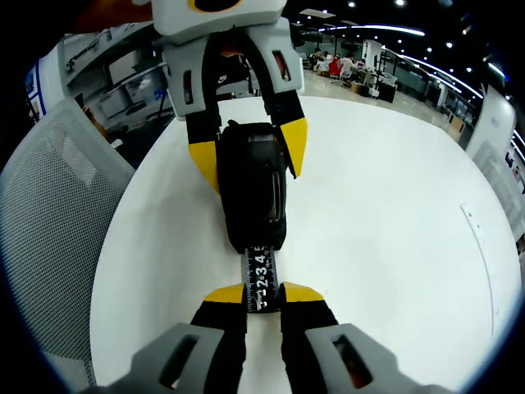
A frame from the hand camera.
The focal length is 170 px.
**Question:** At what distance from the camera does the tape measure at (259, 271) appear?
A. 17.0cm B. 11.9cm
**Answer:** B

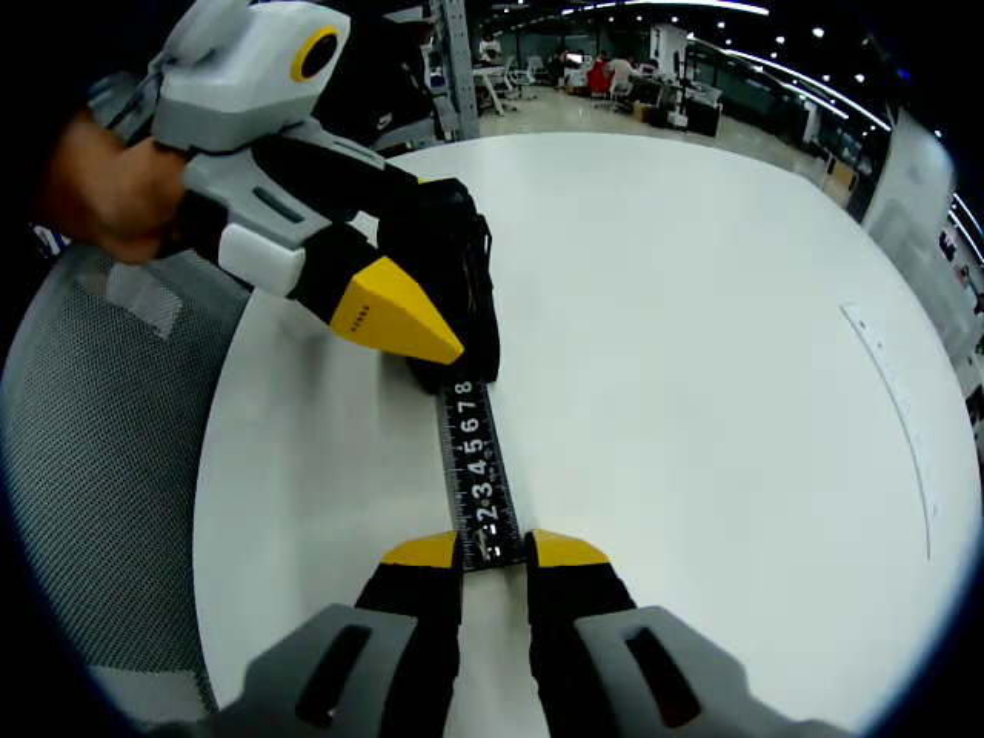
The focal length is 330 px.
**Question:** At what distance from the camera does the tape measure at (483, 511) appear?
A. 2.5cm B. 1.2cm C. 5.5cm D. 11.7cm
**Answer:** D

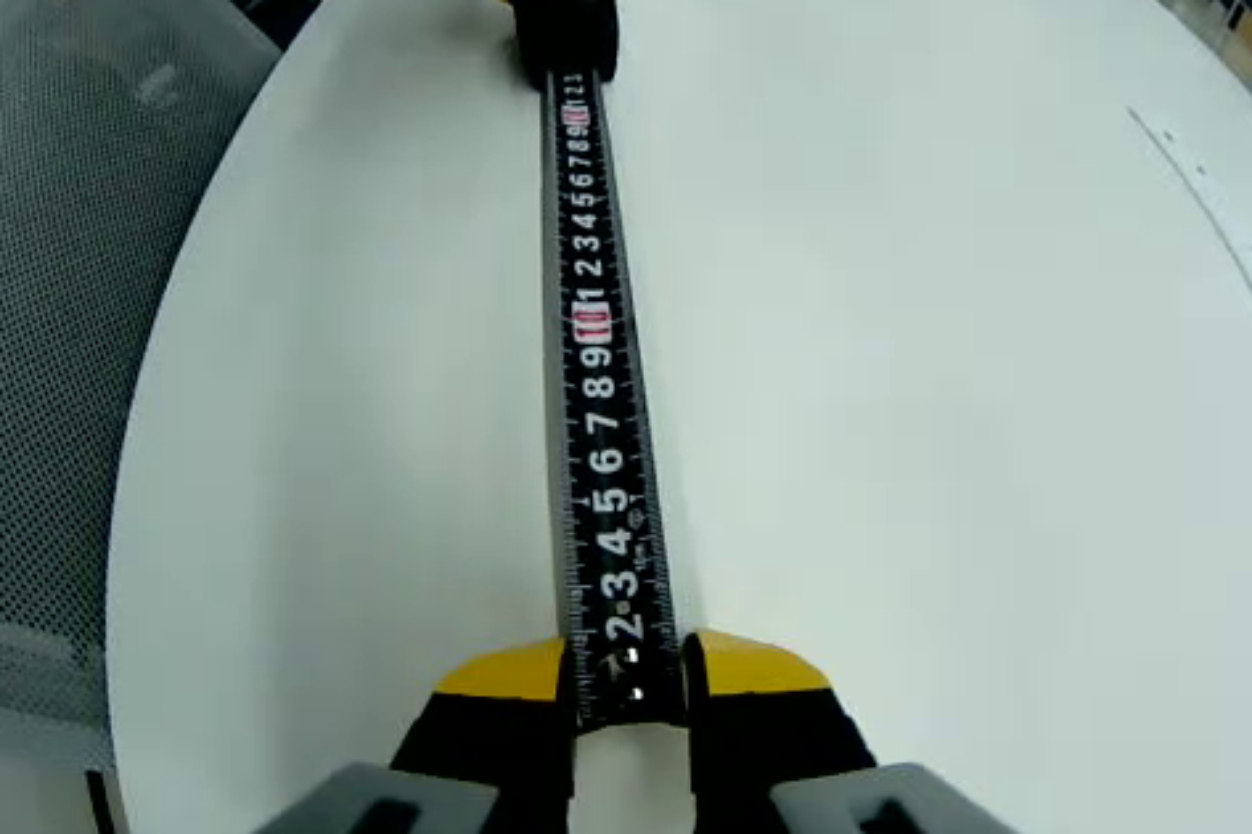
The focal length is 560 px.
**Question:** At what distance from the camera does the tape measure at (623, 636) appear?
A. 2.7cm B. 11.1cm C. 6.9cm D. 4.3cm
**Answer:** B

